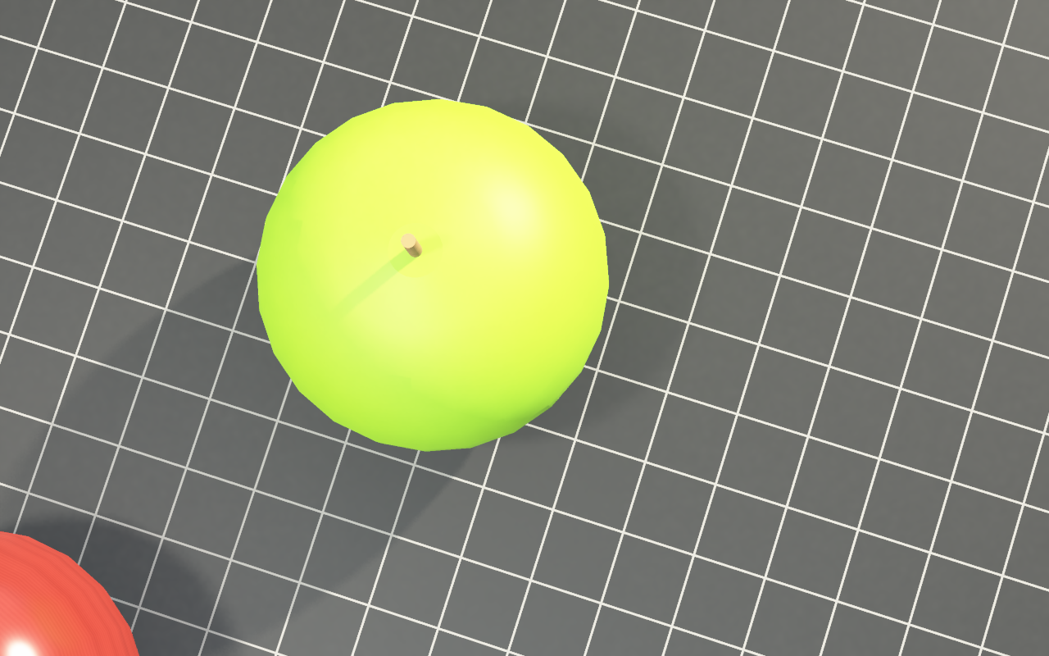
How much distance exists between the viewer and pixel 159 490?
0.354m

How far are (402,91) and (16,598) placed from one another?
0.130 meters

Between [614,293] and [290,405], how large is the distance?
0.071 m

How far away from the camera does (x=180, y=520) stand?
353 millimetres

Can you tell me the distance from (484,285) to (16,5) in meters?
0.139

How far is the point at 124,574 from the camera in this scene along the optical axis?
13.89 inches

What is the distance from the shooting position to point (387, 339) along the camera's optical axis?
0.972 ft

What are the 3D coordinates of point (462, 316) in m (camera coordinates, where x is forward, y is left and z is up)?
(0.295, 0.011, 0.002)

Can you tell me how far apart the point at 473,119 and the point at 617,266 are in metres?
0.059

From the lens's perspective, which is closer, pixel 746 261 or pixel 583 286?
pixel 583 286

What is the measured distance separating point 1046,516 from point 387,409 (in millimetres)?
137

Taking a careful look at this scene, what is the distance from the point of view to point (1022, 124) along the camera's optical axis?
35.4 centimetres

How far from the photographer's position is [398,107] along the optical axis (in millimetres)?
314

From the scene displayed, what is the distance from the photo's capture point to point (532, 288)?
0.299 metres

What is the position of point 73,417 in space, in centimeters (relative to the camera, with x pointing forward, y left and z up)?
(35.7, 9.4, -1.9)

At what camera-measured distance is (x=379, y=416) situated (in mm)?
307

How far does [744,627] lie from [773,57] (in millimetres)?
117

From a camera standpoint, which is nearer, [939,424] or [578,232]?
[578,232]

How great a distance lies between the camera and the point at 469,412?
1.002 feet

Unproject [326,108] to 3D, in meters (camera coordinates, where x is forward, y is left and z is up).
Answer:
(0.362, 0.042, 0.046)
